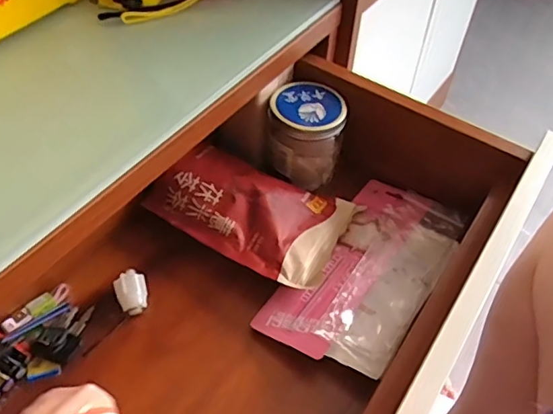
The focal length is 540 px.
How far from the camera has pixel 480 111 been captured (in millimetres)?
1436

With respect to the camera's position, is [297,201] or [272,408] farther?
[297,201]

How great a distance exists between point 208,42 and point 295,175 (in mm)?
192

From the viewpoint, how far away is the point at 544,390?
53.0 cm

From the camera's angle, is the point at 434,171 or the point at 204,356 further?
the point at 434,171

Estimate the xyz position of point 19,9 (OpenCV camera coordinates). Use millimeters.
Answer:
(-225, -174, 490)

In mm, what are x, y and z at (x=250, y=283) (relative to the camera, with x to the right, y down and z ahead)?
(-25, 75, 529)

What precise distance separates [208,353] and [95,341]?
0.103 metres

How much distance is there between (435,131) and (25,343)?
0.440 m

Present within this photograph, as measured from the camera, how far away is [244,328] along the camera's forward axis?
0.503 meters

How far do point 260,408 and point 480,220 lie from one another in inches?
10.58

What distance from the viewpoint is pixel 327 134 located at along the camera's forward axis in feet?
1.838

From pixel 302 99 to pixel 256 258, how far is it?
0.597 feet

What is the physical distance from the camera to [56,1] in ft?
1.717

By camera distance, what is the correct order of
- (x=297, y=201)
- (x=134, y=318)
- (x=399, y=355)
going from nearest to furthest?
(x=399, y=355) < (x=134, y=318) < (x=297, y=201)

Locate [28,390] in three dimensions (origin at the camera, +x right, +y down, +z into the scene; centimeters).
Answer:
(-21.1, 15.7, 46.3)

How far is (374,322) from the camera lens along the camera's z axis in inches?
19.39

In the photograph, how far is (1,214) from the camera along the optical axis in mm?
754

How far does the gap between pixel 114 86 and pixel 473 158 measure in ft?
1.433

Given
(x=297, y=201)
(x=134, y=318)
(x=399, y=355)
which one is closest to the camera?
(x=399, y=355)

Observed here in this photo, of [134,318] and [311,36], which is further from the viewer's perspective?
[311,36]

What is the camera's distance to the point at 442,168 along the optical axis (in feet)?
1.901

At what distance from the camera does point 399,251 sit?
1.794 ft
